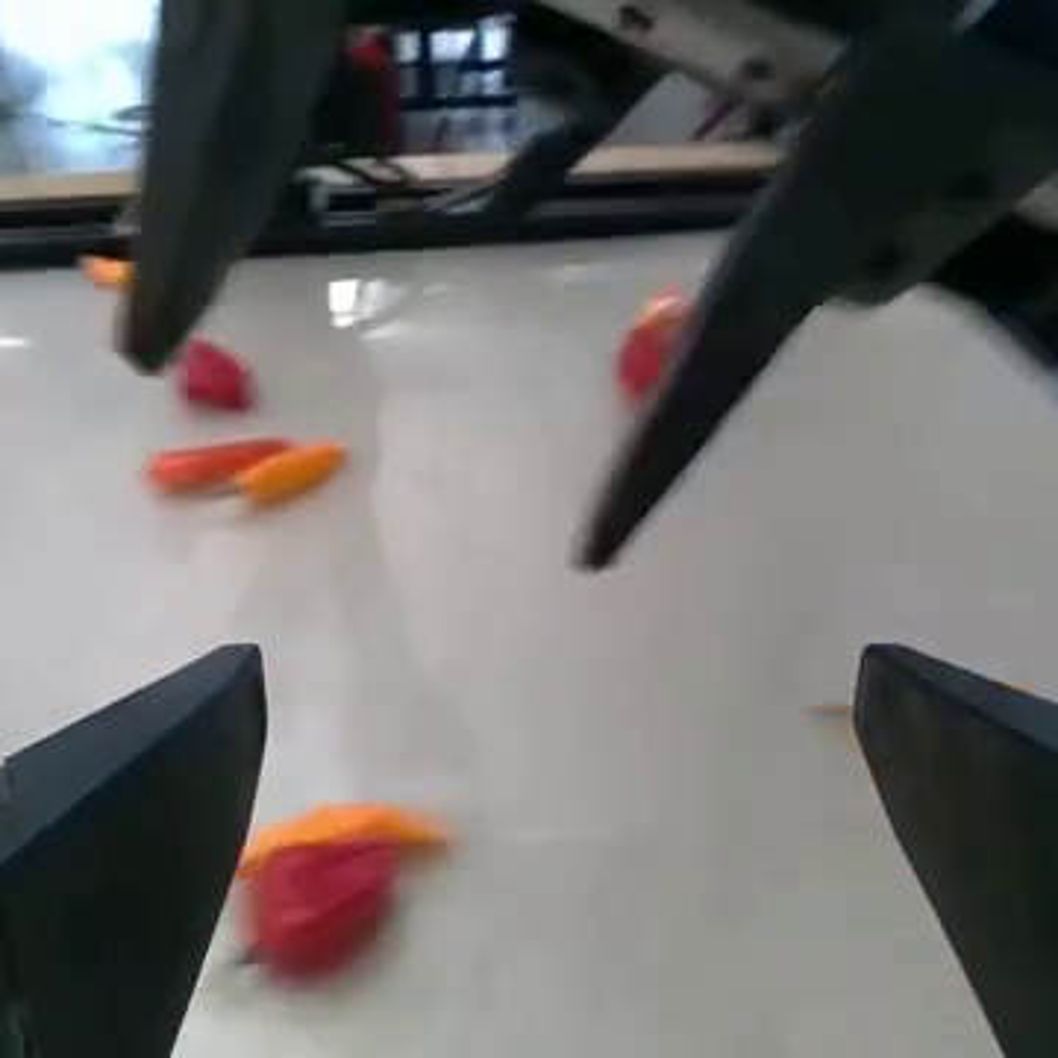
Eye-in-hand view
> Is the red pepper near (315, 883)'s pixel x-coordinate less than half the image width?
Yes
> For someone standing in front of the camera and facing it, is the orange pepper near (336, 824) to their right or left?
Right
